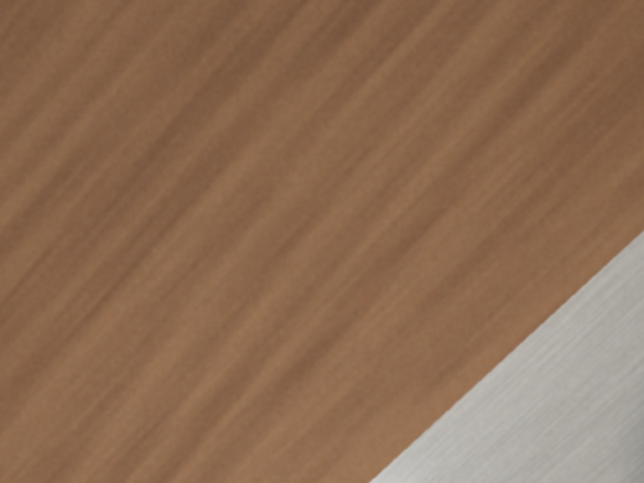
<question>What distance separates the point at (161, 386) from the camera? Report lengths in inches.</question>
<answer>9.7 inches</answer>
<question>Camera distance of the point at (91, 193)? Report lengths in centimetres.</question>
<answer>22.3 centimetres</answer>
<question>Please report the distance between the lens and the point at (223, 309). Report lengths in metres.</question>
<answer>0.240 metres</answer>
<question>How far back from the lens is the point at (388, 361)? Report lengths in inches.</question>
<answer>9.9 inches</answer>
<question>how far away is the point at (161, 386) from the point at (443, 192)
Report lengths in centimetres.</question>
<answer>10.3 centimetres</answer>
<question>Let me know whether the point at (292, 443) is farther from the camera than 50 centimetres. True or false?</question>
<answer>false</answer>
